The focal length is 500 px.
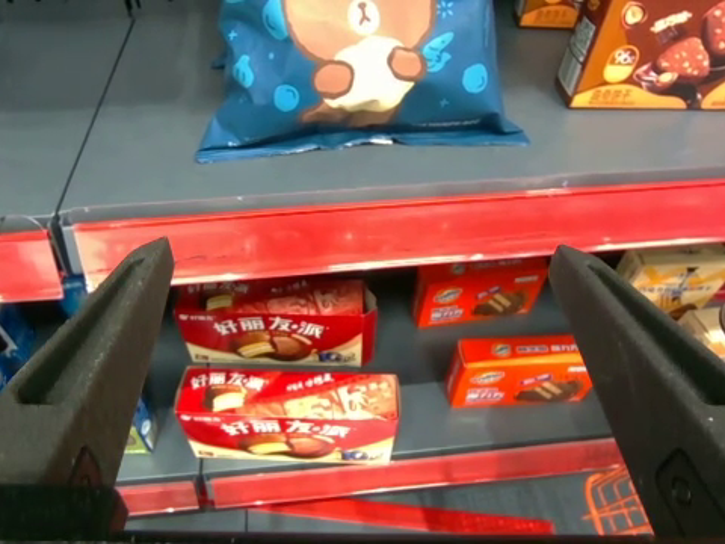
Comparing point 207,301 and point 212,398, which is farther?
point 207,301

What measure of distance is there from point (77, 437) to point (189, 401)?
453 millimetres

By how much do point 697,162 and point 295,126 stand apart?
0.235 metres

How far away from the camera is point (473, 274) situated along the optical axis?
2.102ft

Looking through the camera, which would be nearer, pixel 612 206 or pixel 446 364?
pixel 612 206

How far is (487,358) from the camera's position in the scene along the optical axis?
1.839 feet

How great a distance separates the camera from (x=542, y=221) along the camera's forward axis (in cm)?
28.7

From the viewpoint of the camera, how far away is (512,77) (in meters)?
0.363

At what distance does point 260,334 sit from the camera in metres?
0.596

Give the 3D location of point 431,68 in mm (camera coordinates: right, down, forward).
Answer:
(36, -107, 260)

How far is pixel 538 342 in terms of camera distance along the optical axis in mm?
580

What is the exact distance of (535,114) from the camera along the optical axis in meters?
0.332

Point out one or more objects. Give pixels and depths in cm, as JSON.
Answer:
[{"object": "blue shrimp bag", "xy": [354, 68], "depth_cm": 25.3}]

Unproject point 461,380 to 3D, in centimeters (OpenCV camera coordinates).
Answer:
(11.2, 12.4, 57.6)

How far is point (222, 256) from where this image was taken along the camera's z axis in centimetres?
26.5

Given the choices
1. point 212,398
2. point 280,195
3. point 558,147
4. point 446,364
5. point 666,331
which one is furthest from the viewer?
point 446,364

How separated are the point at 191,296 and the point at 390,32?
1.393 ft

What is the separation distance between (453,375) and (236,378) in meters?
0.255
